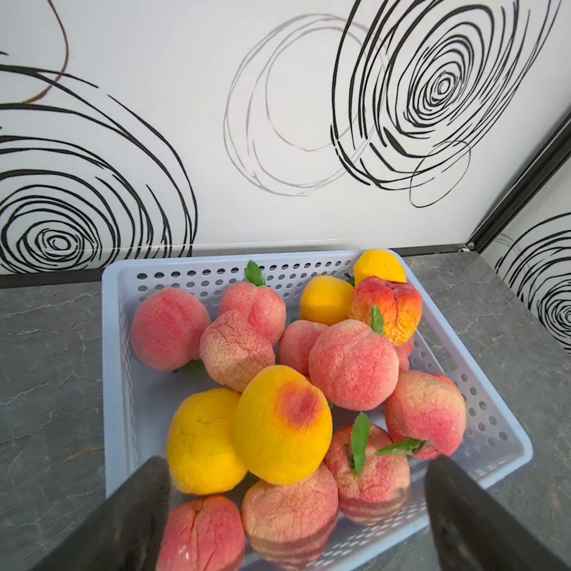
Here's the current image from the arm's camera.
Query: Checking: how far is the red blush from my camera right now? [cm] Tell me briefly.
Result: Looks like 21.1 cm.
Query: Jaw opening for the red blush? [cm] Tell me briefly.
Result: About 2.9 cm, judging by the image.
